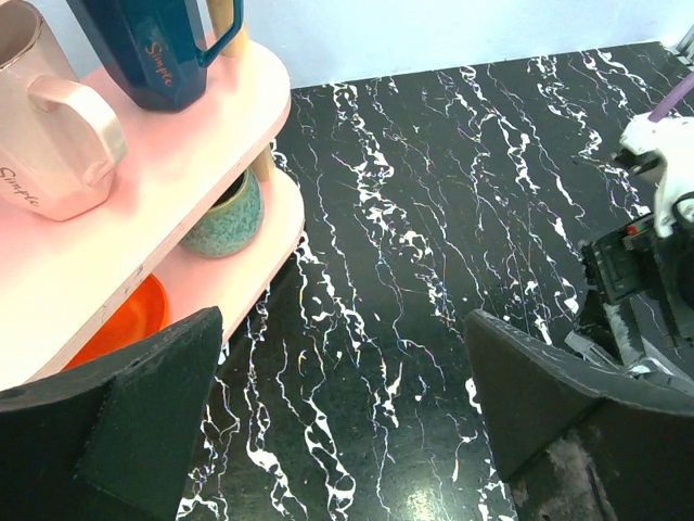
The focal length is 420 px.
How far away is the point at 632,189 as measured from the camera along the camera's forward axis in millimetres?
565

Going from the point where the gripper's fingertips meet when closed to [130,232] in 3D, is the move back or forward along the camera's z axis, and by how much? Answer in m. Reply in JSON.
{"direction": "forward", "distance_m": 0.132}

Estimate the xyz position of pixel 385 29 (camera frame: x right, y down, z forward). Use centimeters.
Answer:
(5.5, -34.9, 62.5)

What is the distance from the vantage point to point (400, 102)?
0.653m

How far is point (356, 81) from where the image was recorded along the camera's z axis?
2.223 feet

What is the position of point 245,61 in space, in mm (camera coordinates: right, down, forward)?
(-93, -184, 381)

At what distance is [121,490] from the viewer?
83 millimetres

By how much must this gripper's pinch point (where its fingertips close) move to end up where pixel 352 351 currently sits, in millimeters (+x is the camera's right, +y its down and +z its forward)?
(6, 71, 292)

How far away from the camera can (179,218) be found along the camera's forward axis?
290 mm

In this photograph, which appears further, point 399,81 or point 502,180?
point 399,81

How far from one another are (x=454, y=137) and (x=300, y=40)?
263 mm

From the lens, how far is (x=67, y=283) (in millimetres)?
260

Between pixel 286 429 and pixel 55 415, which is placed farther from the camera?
pixel 286 429

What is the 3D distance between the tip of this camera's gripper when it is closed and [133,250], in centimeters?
18.9

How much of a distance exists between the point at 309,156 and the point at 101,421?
543 mm

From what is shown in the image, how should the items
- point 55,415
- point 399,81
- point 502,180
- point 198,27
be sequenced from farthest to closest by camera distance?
point 399,81 → point 502,180 → point 198,27 → point 55,415

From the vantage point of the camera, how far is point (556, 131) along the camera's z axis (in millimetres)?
623

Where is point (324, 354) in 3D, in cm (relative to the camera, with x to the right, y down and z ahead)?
(-2.5, 9.3, 43.9)

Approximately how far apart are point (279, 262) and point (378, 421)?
0.198 metres

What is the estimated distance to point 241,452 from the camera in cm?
38.9

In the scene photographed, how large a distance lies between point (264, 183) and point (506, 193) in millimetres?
316

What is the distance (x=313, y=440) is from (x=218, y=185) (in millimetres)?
247

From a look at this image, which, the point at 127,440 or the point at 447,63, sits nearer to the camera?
the point at 127,440

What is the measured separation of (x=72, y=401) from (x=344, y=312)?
0.400 metres

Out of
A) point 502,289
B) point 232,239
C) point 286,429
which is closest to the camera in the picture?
point 286,429

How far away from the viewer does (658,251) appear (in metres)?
0.277

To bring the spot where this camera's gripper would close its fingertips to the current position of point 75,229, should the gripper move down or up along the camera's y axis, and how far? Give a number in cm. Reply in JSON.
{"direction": "up", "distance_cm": 4.3}
